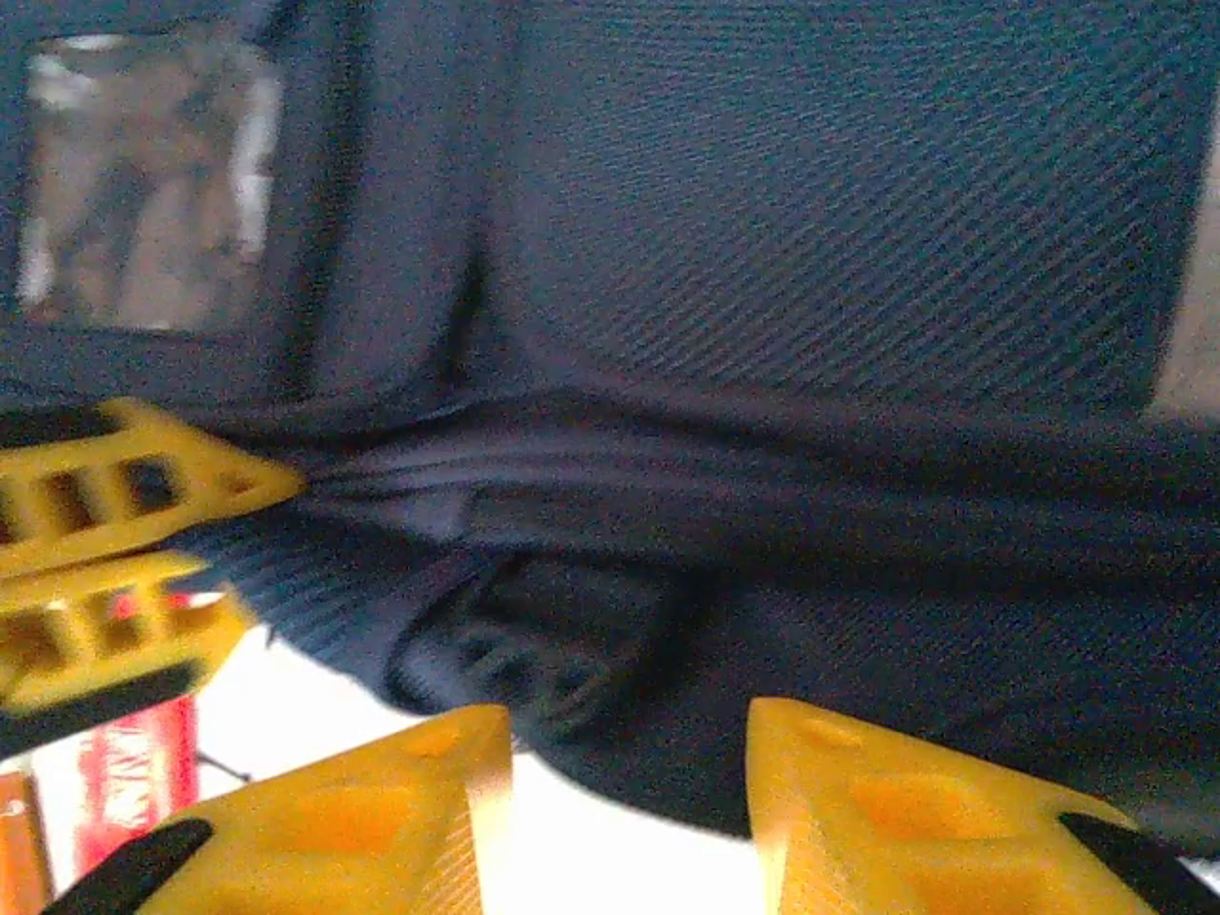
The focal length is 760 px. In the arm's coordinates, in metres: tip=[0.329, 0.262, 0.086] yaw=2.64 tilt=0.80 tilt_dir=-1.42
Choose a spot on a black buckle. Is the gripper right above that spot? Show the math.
Black buckle: pixel (553, 637)
Spot straight below the gripper: (697, 716)
Offset right in the picture ≈ -0.021 m
Offset up in the picture ≈ 0.011 m
Picture right, in the arm's axes = (cos(yaw), sin(yaw)) = (cos(2.64), sin(2.64)) = (-0.877, 0.481)
Picture up, in the arm's axes = (-sin(yaw), cos(yaw)) = (-0.481, -0.877)
Move = offset right × picture right + offset up × picture up = -0.021 × (-0.877, 0.481) + 0.011 × (-0.481, -0.877) = (0.013, -0.020) m
Target = tip + move = (0.329, 0.262) + (0.013, -0.020) = (0.342, 0.242) m
Distance to move = √(0.013² + (-0.020)²) = 0.024 m
Lined up (within 0.02 m)? 0.024 ≥ 0.02, so no
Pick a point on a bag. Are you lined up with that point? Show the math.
Bag: pixel (860, 229)
Spot straight below the gripper: (697, 716)
Offset right in the picture ≈ 0.027 m
Offset up in the picture ≈ 0.066 m
Picture right, in the arm's axes = (cos(yaw), sin(yaw)) = (cos(2.64), sin(2.64)) = (-0.877, 0.481)
Picture up, in the arm's axes = (-sin(yaw), cos(yaw)) = (-0.481, -0.877)
Move = offset right × picture right + offset up × picture up = 0.027 × (-0.877, 0.481) + 0.066 × (-0.481, -0.877) = (-0.055, -0.045) m
Target = tip + move = (0.329, 0.262) + (-0.055, -0.045) = (0.274, 0.217) m
Distance to move = √((-0.055)² + (-0.045)²) = 0.071 m
Lined up (within 0.02 m)? 0.071 ≥ 0.02, so no
